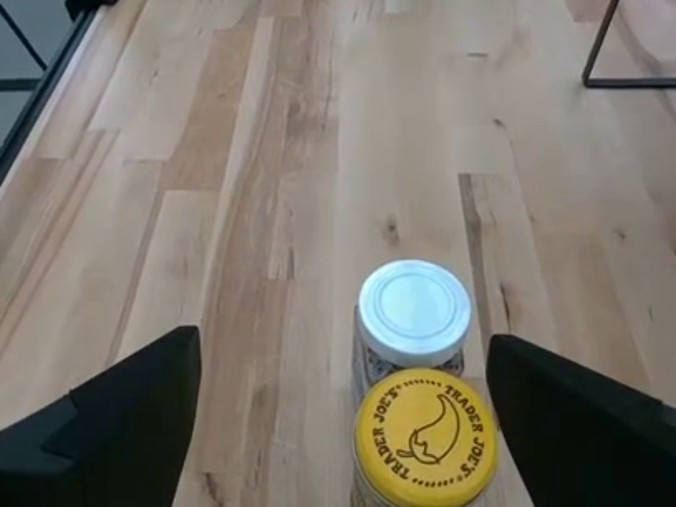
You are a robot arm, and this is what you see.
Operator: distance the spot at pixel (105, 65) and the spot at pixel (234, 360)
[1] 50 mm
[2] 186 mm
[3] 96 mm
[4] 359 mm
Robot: [4] 359 mm
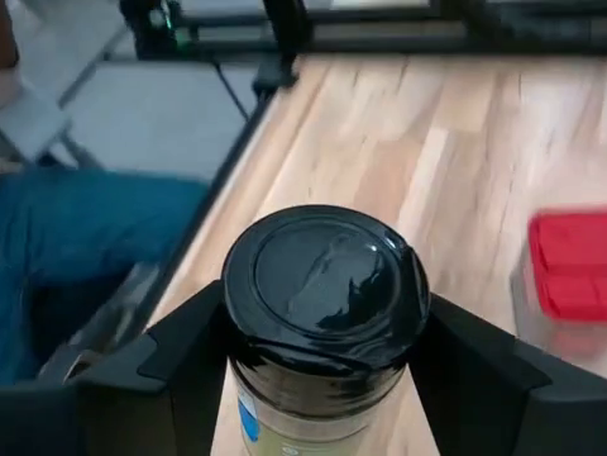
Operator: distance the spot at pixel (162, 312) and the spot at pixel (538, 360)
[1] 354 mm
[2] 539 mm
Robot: [1] 354 mm
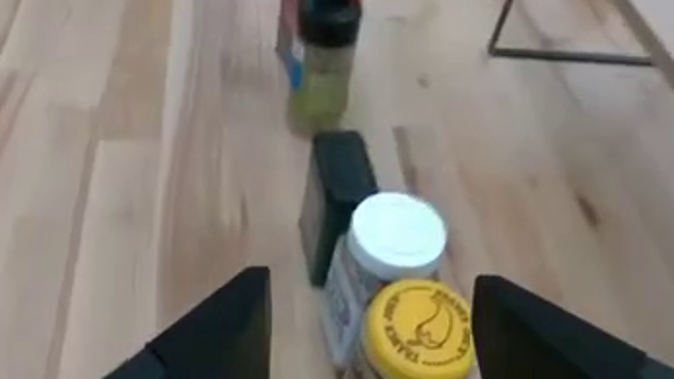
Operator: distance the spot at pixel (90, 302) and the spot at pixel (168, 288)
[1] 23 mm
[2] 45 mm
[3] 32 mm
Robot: [2] 45 mm
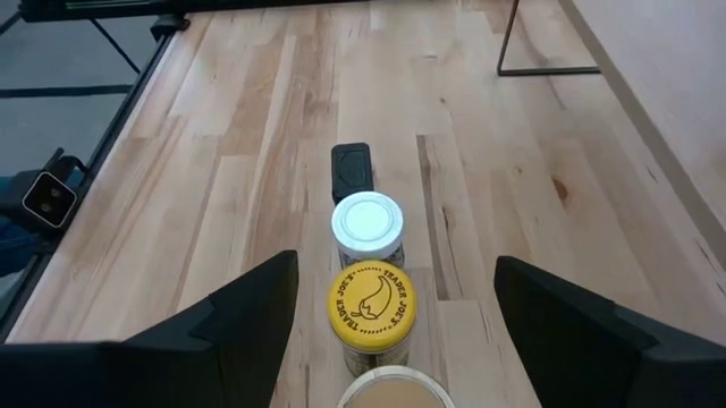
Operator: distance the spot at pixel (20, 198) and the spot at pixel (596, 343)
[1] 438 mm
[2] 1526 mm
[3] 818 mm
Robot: [1] 438 mm
